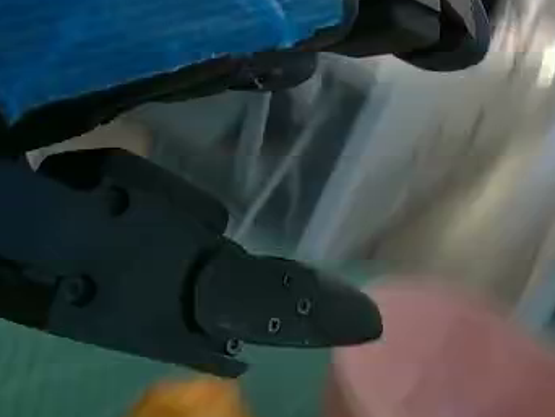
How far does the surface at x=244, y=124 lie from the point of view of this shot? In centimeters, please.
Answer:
It's 126.2 cm away.
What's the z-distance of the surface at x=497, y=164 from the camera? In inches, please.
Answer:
Roughly 94.6 in from the viewpoint.
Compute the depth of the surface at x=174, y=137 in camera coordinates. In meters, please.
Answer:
Somewhere near 1.291 m.
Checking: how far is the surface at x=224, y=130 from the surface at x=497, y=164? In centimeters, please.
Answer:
It's about 148.1 cm.
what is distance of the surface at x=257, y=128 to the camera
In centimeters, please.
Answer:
Close to 126.2 cm.
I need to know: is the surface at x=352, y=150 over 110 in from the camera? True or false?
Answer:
false
